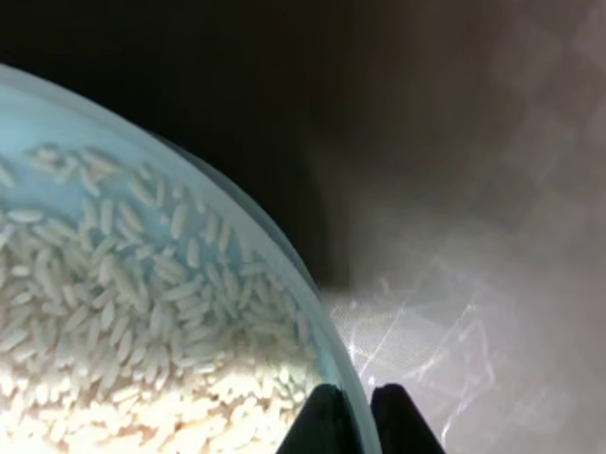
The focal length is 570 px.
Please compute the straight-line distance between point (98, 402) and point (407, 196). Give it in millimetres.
75 mm
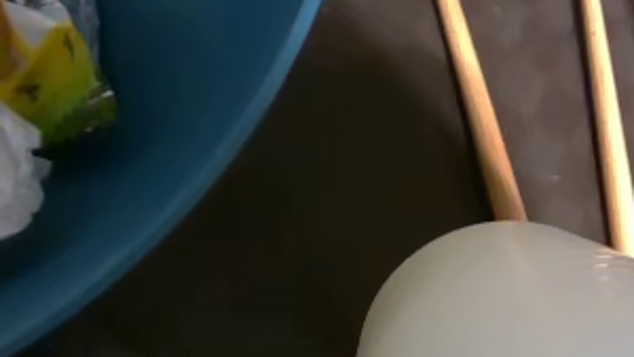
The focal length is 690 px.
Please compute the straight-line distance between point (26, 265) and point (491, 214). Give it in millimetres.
108 mm
